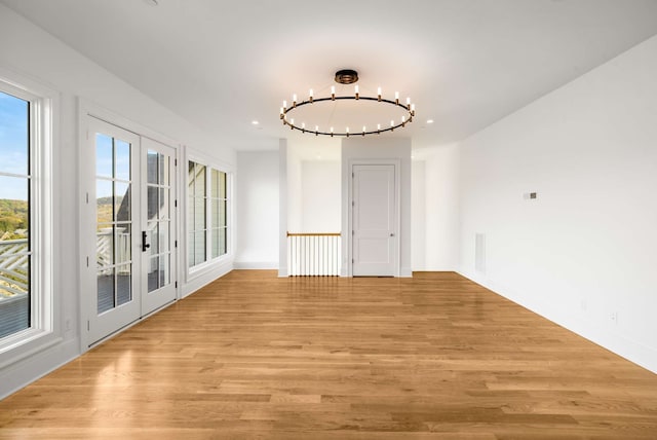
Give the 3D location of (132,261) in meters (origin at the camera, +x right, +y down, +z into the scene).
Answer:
(-2.34, 0.50, 3.83)

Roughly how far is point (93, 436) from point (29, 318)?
1346 mm

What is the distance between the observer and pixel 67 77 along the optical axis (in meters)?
2.87

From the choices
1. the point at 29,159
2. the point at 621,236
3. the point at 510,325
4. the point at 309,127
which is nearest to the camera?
the point at 29,159

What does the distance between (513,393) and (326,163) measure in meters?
7.56

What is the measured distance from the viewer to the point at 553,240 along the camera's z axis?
13.2 ft

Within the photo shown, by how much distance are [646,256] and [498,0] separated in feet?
8.34

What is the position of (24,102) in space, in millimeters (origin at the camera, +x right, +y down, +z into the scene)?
(-2458, -949, 2588)

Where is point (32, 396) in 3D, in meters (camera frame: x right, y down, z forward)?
(-2.16, 1.28, 2.34)

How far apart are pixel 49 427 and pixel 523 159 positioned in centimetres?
572

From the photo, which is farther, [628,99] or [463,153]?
[463,153]

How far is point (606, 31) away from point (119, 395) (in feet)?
15.7

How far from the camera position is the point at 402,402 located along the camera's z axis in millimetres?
2264

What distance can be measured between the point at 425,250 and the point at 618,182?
6.11 metres

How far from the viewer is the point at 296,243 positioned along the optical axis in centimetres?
714

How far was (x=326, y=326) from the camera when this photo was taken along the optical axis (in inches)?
150

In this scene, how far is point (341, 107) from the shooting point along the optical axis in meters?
4.59

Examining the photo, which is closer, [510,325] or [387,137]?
[510,325]

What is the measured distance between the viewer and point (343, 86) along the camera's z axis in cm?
378

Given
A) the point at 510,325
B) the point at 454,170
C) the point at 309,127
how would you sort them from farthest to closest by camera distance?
the point at 454,170 > the point at 309,127 > the point at 510,325

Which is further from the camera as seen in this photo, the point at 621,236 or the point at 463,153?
the point at 463,153

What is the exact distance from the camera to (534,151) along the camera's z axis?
439 cm

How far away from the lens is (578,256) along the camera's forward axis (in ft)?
11.9
